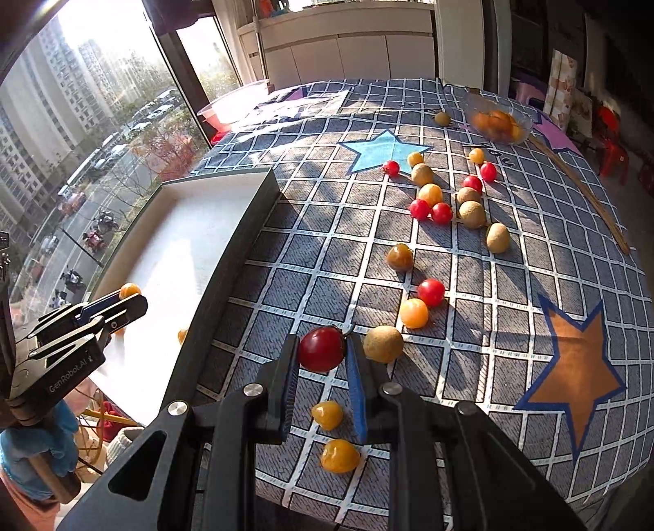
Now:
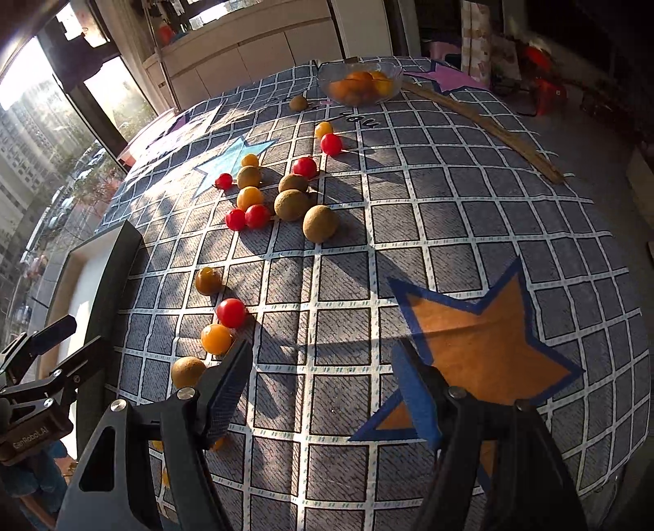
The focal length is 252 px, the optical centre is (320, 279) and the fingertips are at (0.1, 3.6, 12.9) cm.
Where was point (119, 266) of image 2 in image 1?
[258, 214]
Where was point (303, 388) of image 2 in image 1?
[487, 365]
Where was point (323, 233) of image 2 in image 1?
[502, 247]
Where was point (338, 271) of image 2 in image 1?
[507, 279]
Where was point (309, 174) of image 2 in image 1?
[477, 192]
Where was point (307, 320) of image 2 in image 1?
[491, 311]
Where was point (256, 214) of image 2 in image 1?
[443, 212]
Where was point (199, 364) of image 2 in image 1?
[401, 334]
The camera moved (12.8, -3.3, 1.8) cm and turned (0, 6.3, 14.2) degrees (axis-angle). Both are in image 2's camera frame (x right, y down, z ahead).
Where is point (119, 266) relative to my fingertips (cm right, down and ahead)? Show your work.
Same point in image 1: (258, 214)
Lens distortion: too large to triangulate
Depth ≈ 22.5 cm
Right of the camera ≈ -23.5 cm
Down from the camera ≈ -1.4 cm
From the fingertips = (right, down, depth) − fingertips = (-23.5, -1.4, 22.5) − (0.1, 3.6, 12.9) = (-23.6, -5.0, 9.6) cm
If I closed now, would that point be between the fingertips? no
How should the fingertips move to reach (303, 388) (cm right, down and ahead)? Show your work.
Same point in image 1: (487, 365)
Lens distortion: too large to triangulate
Depth ≈ 14.2 cm
Right of the camera ≈ -1.0 cm
Down from the camera ≈ 6.6 cm
From the fingertips = (right, down, depth) − fingertips = (-1.0, 6.6, 14.2) − (0.1, 3.6, 12.9) = (-1.1, 3.0, 1.3) cm
If I closed now, would that point be between the fingertips? no
